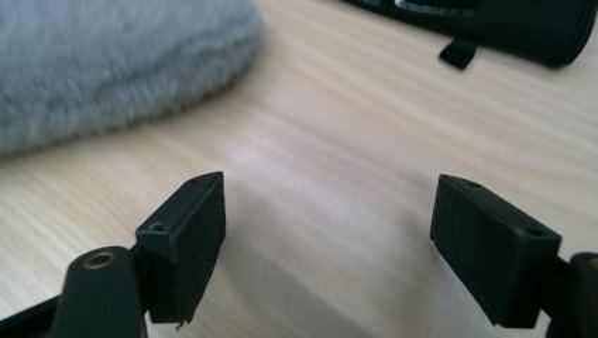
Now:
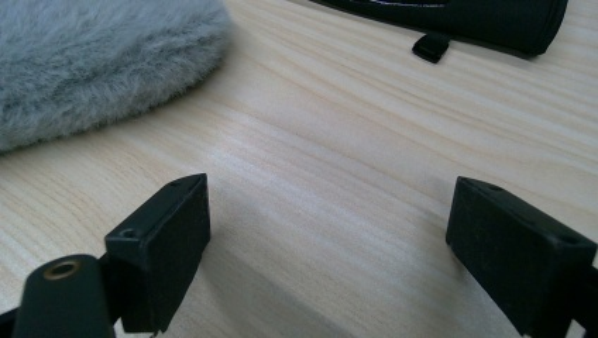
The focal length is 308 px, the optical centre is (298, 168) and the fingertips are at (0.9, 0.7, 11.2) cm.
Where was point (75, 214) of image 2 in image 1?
[110, 209]
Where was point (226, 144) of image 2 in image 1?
[253, 144]
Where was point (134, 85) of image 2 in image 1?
[172, 85]
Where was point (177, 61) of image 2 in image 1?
[213, 63]
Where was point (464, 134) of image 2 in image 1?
[487, 142]
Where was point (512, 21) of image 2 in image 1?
[541, 32]
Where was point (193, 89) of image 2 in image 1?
[225, 89]
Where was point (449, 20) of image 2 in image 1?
[477, 27]
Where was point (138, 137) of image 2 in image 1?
[170, 135]
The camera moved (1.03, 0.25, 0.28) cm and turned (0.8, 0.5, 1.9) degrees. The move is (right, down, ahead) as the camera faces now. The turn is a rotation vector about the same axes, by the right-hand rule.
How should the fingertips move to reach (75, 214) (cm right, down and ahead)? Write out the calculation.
Same point in image 1: (110, 209)
Lens distortion: small
With the camera's turn undone = (110, 209) rotated by (-0.8, -0.5, -1.9) degrees = (107, 220)
Shift in x = 107 - 75 = 32 px
Pixels from centre = 107 - 298 = -191 px
Depth = (focal length * move right - pixels from centre * move ahead) / shift = (308 * 1.03 - (-191) * 0.28) / 32 = (317.24 - (-53.48)) / 32 = 370.72 / 32 = 11.6 cm
Right of the camera = (x - centre x) * depth / focal length = (75 - 298) * 11.6 / 308 = -8.4 cm
Down from the camera = (y - centre y) * depth / focal length = (214 - 168) * 11.6 / 308 = 1.7 cm
From the fingertips = (right, down, depth) - fingertips = (-8.4, 1.7, 11.6) - (0.9, 0.7, 11.2) = (-9.3, 1.0, 0.4) cm
Would closing now pinch that exact spot? no
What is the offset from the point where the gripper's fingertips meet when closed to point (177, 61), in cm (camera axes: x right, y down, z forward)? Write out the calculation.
Same point in image 1: (213, 63)
Lens distortion: small
With the camera's turn undone = (213, 63) rotated by (-0.8, -0.5, -1.9) degrees = (207, 70)
Shift in x = 207 - 177 = 30 px
Pixels from centre = 207 - 298 = -91 px
Depth = (focal length * move right - pixels from centre * move ahead) / shift = (308 * 1.03 - (-91) * 0.28) / 30 = (317.24 - (-25.48)) / 30 = 342.72 / 30 = 11.4 cm
Right of the camera = (x - centre x) * depth / focal length = (177 - 298) * 11.4 / 308 = -4.5 cm
Down from the camera = (y - centre y) * depth / focal length = (61 - 168) * 11.4 / 308 = -4.0 cm
From the fingertips = (right, down, depth) - fingertips = (-4.5, -4.0, 11.4) - (0.9, 0.7, 11.2) = (-5.4, -4.7, 0.2) cm
Would closing now pinch that exact spot? no
